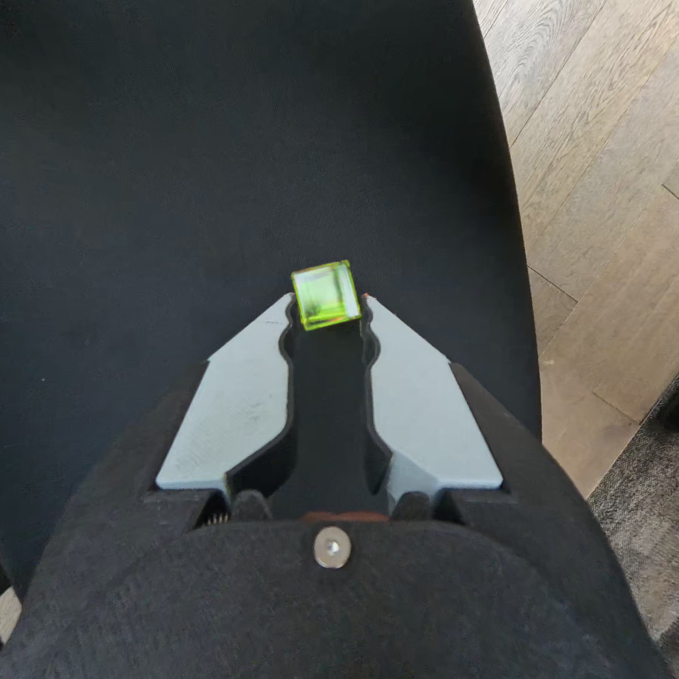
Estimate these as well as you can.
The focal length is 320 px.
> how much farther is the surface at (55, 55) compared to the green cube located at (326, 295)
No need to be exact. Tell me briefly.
Something like 3 cm.
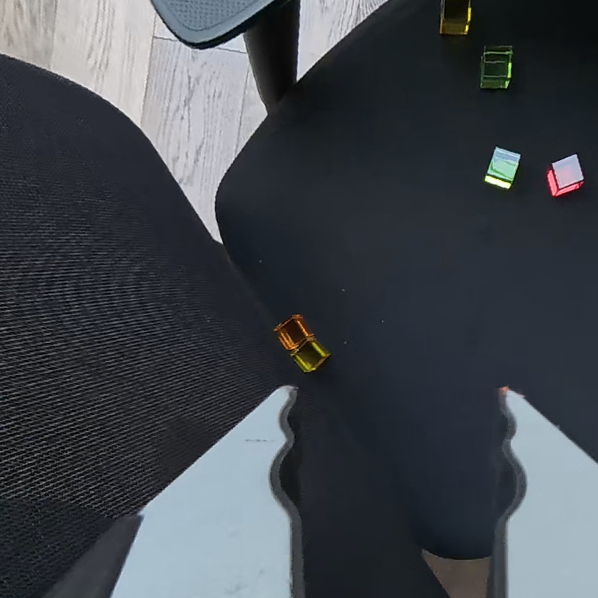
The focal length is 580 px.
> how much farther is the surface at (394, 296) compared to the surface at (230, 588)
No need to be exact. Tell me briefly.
Something like 50 cm.
